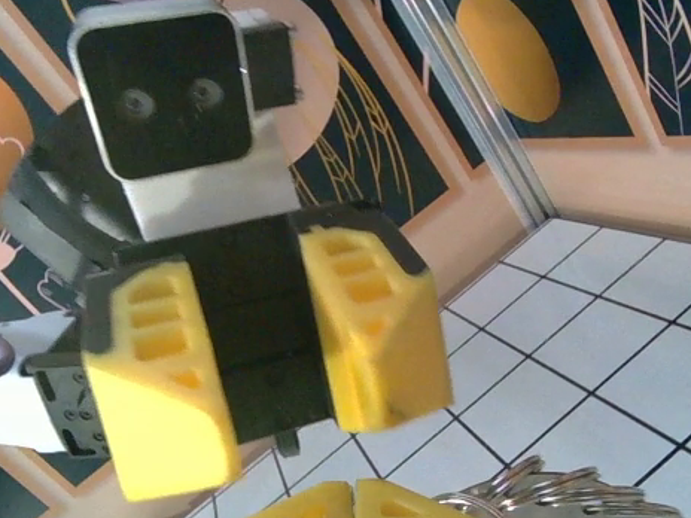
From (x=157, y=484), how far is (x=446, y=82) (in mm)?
768

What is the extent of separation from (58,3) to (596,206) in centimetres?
68.7

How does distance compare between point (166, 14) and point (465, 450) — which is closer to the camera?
point (166, 14)

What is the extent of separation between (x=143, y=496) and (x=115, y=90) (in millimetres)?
101

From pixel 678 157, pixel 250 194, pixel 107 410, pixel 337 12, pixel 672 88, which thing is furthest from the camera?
pixel 337 12

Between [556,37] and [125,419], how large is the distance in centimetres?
62.9

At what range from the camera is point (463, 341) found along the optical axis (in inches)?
27.96

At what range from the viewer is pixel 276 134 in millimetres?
180

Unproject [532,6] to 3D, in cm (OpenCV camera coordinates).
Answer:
(19.4, -26.1, 62.4)

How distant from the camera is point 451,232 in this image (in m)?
0.858

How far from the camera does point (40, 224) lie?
23.5 centimetres

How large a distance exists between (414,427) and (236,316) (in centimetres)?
49.3

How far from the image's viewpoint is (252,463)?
2.533ft

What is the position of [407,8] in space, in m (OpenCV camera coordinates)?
(0.079, -0.319, 0.769)

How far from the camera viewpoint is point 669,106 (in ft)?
1.805

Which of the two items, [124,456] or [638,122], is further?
[638,122]

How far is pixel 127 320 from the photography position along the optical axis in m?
0.131

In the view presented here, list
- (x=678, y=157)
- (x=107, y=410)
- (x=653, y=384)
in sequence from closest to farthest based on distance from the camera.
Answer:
(x=107, y=410), (x=653, y=384), (x=678, y=157)

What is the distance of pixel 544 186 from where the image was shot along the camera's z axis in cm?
84.9

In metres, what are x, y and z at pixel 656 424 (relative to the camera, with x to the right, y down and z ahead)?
(0.245, 0.131, 0.454)

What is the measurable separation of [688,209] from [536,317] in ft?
0.624

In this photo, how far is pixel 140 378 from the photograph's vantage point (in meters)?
0.112

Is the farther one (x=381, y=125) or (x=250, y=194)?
(x=381, y=125)
